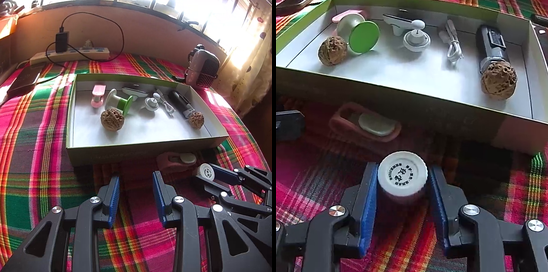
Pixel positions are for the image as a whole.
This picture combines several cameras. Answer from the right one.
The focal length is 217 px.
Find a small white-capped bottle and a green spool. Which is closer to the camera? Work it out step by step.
Small white-capped bottle: at (402, 173), depth ≈ 11.0 cm
Green spool: at (364, 36), depth ≈ 19.5 cm
Compare the depths: 11.0 < 19.5
Answer: small white-capped bottle
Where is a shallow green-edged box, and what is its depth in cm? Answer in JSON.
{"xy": [402, 94], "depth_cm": 12.6}
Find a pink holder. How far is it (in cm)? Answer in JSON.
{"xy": [367, 124], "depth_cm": 12.8}
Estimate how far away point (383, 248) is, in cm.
10.2
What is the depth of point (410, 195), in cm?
10.3
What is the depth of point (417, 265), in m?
0.095
